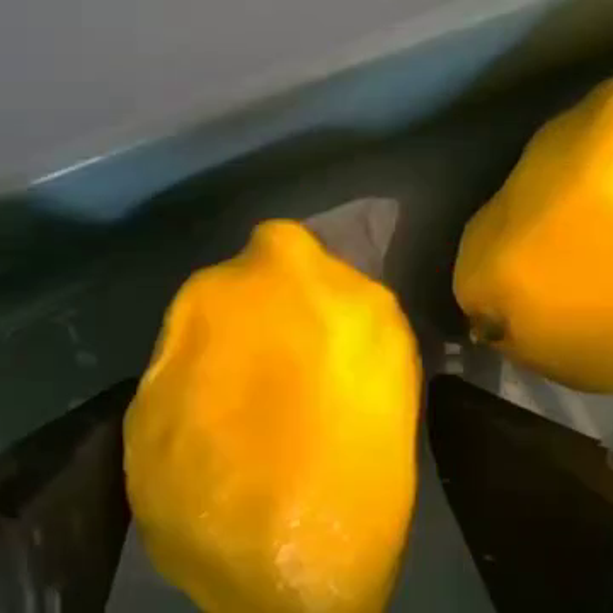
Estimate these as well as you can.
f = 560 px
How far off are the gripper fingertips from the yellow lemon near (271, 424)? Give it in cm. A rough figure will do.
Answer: 3 centimeters
